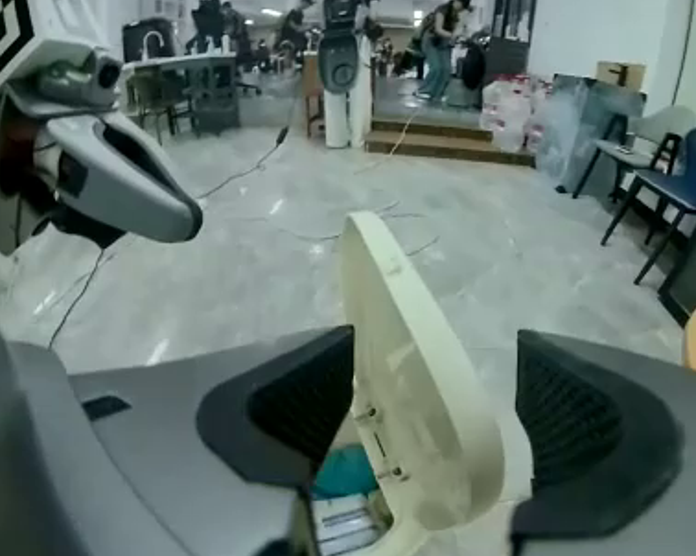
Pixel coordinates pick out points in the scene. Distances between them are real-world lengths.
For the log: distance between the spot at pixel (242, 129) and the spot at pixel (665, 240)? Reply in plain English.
Approximately 3.43 m.

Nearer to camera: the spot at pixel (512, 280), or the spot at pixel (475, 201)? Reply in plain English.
The spot at pixel (512, 280), I think.

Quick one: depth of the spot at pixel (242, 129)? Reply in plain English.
2.67 m from the camera.

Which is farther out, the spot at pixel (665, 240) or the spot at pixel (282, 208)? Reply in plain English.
The spot at pixel (282, 208) sits farther back.

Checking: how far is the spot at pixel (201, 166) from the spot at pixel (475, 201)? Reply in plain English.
Looks like 1.92 m.

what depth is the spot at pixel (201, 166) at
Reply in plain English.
Close to 1.93 m.

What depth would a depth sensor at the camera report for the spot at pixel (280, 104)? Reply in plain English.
It's roughly 2.58 m from the lens.

